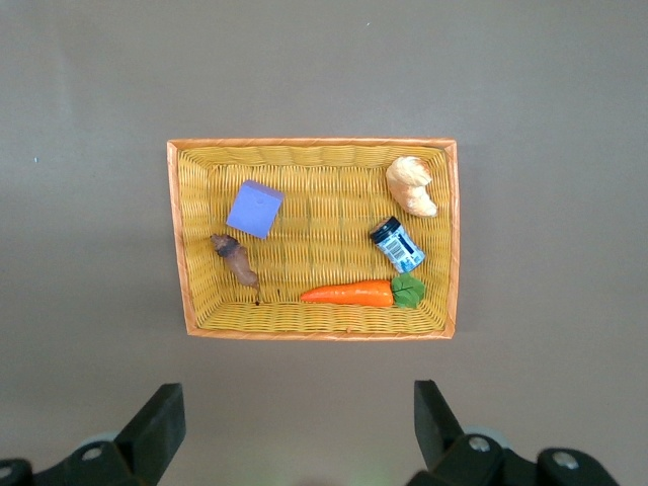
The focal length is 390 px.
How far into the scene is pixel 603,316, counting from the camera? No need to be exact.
62 cm
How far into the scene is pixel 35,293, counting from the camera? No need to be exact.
64 cm
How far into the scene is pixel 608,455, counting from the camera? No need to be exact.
65 cm
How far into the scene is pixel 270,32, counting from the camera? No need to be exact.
57 cm
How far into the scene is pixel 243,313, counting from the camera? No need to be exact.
60 cm
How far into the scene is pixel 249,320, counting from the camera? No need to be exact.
59 cm
